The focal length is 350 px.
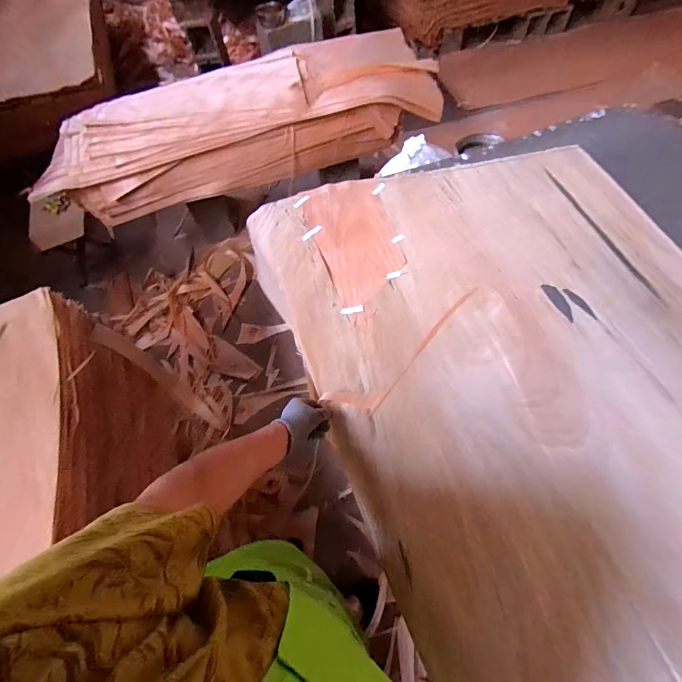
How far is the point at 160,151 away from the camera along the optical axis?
1.40m

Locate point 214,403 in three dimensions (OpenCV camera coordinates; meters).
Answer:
(-0.542, 0.269, 1.491)

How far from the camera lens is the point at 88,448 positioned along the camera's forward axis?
0.76 meters

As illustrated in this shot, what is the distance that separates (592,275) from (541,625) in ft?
2.15

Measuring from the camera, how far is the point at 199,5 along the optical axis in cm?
199.1

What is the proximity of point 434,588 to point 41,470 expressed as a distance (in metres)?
0.75

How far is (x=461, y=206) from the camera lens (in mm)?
888

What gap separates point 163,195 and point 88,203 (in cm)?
29.4

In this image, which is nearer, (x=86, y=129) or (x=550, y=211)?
(x=550, y=211)

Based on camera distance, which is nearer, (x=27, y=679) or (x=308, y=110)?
(x=27, y=679)

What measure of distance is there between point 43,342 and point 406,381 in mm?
872

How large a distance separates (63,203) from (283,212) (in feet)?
4.43

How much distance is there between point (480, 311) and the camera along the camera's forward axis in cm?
72.8

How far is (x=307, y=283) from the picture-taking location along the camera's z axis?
31.46 inches

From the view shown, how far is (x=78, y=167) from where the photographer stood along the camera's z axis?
135.3 cm

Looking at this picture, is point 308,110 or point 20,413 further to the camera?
point 308,110

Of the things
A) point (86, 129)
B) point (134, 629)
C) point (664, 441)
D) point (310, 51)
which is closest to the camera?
point (134, 629)

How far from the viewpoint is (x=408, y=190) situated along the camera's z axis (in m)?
0.94

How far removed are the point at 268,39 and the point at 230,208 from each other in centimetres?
115.3

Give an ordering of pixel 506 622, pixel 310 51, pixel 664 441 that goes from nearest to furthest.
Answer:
pixel 506 622 < pixel 664 441 < pixel 310 51

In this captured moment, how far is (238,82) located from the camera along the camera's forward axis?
1.44 metres

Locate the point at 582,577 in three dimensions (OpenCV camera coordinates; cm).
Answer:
(34.1, 33.5, 49.2)

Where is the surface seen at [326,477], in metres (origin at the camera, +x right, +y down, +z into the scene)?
(-0.056, 0.516, 1.309)
